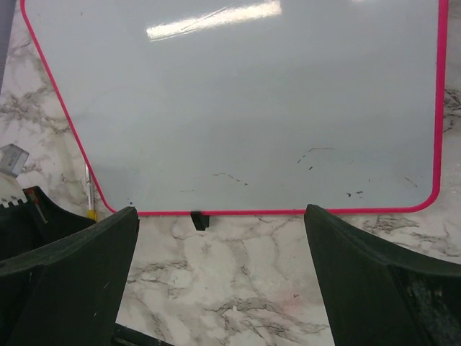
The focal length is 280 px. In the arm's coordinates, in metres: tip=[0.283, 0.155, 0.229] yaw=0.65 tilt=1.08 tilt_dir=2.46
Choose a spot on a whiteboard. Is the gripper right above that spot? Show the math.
Whiteboard: pixel (212, 106)
Going straight down, the gripper lands at: (293, 216)
Offset right in the image ≈ -0.067 m
Offset up in the image ≈ 0.115 m
Image right, in the arm's axes = (cos(yaw), sin(yaw)) = (cos(0.65), sin(0.65)) = (0.796, 0.605)
Image up, in the arm's axes = (-sin(yaw), cos(yaw)) = (-0.605, 0.796)
Move = offset right × image right + offset up × image up = -0.067 × (0.796, 0.605) + 0.115 × (-0.605, 0.796) = (-0.123, 0.051) m
New position = tip + move = (0.283, 0.155) + (-0.123, 0.051) = (0.160, 0.206) m
Length of the move = √((-0.123)² + 0.051²) = 0.133 m
Lined up (within 0.02 m)? 0.133 ≥ 0.02, so no
